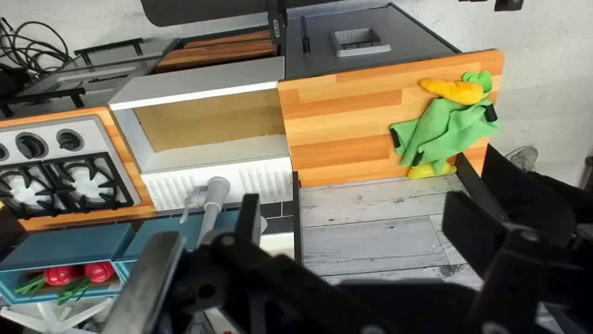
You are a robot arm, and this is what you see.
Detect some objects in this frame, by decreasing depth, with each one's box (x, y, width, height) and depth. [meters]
wooden cutting board: [155, 39, 122, 34]; 0.826 m
teal storage bin: [0, 224, 134, 80]; 0.689 m
red toy radish: [44, 266, 38, 20]; 0.677 m
yellow toy vegetable: [407, 162, 50, 18]; 0.674 m
teal storage bin: [113, 211, 126, 71]; 0.673 m
red toy radish: [84, 262, 31, 21]; 0.669 m
wooden cutting board: [278, 50, 226, 137]; 0.643 m
green cloth: [390, 71, 110, 103]; 0.615 m
yellow toy vegetable: [420, 79, 64, 26]; 0.579 m

